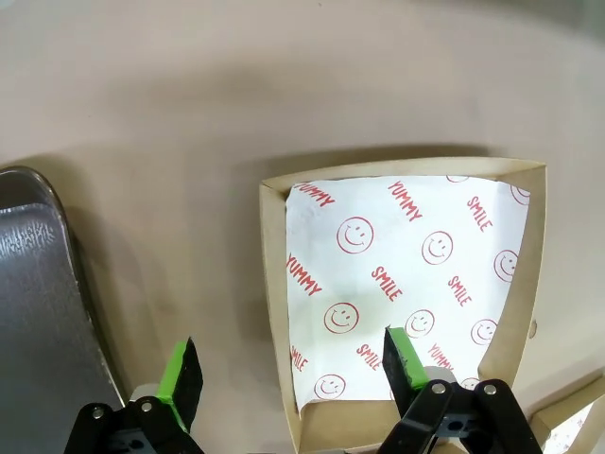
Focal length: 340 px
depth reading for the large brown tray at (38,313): 0.15 meters.
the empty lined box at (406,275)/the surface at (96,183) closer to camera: The surface at (96,183).
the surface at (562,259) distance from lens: 0.19 meters.
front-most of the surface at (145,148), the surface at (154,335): The surface at (145,148).
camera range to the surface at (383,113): 0.15 meters.
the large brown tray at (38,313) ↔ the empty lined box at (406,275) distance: 0.21 meters.
